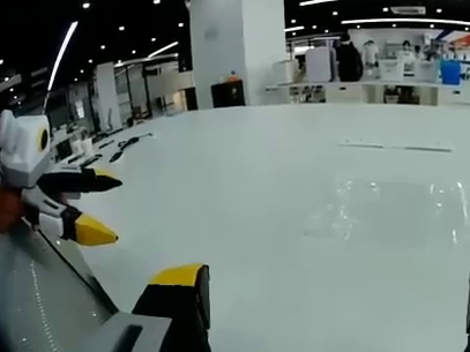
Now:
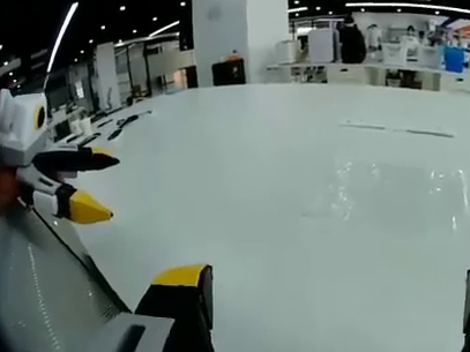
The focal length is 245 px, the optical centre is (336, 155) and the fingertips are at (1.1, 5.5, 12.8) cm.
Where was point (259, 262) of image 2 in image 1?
[258, 279]
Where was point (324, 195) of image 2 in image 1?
[323, 213]
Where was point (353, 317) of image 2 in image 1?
[353, 331]
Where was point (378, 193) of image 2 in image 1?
[378, 210]
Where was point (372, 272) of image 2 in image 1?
[372, 288]
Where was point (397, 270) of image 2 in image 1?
[398, 285]
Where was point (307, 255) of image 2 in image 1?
[308, 273]
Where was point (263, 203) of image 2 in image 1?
[263, 223]
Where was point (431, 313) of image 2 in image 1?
[431, 324]
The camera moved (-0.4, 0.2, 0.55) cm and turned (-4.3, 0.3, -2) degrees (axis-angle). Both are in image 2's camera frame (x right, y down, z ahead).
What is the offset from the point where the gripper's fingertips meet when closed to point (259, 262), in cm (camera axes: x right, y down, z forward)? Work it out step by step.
Same point in image 1: (258, 279)
Lens distortion: too large to triangulate
Depth ≈ 23.5 cm
Right of the camera ≈ -8.3 cm
Down from the camera ≈ 11.4 cm
Offset = (right, down, depth) - fingertips = (-8.3, 11.4, 23.5) - (1.1, 5.5, 12.8) = (-9.4, 5.9, 10.7) cm
Between the fingers? no
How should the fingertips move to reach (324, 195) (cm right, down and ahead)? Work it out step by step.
Same point in image 1: (323, 213)
Lens distortion: small
With the camera's turn undone = (323, 213) rotated by (4.3, -0.3, 2) degrees = (320, 193)
Shift in x = 320 - 324 = -4 px, too small to triangulate
Depth ≈ 35.2 cm
Right of the camera = (x - centre x) · depth / focal length = (324 - 336) · 35.2 / 245 = -1.7 cm
Down from the camera = (y - centre y) · depth / focal length = (195 - 155) · 35.2 / 245 = 5.7 cm
Offset = (right, down, depth) - fingertips = (-1.7, 5.7, 35.2) - (1.1, 5.5, 12.8) = (-2.8, 0.2, 22.4) cm
Between the fingers? no
